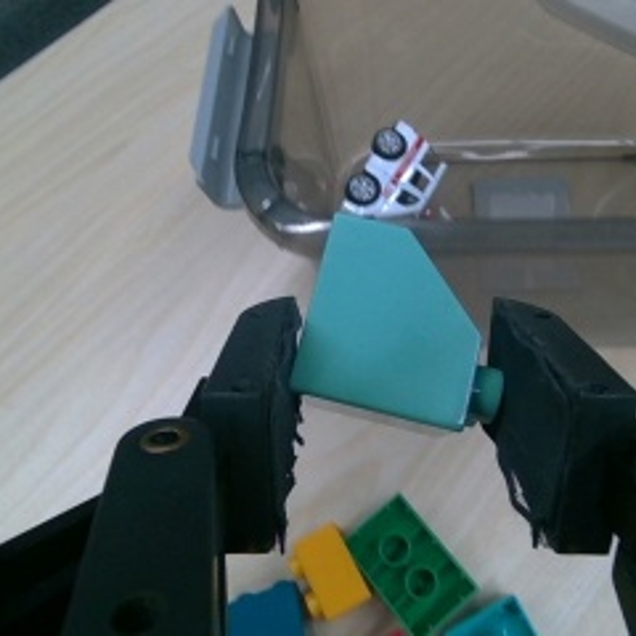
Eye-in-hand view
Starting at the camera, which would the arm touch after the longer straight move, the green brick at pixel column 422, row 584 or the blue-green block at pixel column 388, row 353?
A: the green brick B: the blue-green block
A
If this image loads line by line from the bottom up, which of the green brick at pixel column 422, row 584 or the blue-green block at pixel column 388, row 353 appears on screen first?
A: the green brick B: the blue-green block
A
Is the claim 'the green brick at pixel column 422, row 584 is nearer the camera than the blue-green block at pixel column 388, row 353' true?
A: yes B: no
B
